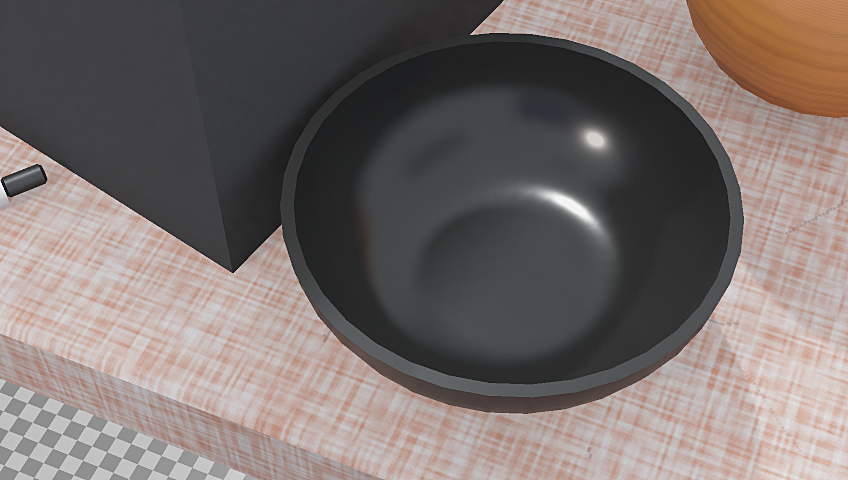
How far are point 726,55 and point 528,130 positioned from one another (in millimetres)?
53

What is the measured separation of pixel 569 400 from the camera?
0.281 metres

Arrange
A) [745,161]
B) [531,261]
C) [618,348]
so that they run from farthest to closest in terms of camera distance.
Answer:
[745,161] → [531,261] → [618,348]

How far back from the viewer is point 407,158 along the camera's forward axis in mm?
342

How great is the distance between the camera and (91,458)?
1.318 meters

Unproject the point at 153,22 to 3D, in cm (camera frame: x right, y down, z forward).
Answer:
(-5.4, -4.4, 27.5)

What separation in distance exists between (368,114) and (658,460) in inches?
4.23

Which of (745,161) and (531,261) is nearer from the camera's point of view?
(531,261)

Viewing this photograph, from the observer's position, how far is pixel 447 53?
0.336m

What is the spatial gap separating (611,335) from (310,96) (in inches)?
3.57

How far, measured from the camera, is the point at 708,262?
12.17 inches

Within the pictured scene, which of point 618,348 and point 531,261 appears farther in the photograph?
point 531,261

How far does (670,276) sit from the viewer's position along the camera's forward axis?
0.320m

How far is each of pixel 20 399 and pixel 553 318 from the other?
3.703 ft

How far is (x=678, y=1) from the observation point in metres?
0.393

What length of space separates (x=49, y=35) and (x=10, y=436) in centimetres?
109.8

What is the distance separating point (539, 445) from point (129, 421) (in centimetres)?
10.3

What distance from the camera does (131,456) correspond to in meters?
1.319

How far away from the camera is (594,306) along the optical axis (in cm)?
32.5

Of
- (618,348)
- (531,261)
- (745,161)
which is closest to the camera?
(618,348)

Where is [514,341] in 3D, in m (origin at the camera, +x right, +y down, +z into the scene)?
(0.021, 0.024, 0.319)

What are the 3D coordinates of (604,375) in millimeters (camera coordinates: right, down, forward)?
(37, 28, 279)

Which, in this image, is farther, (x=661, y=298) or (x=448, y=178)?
(x=448, y=178)
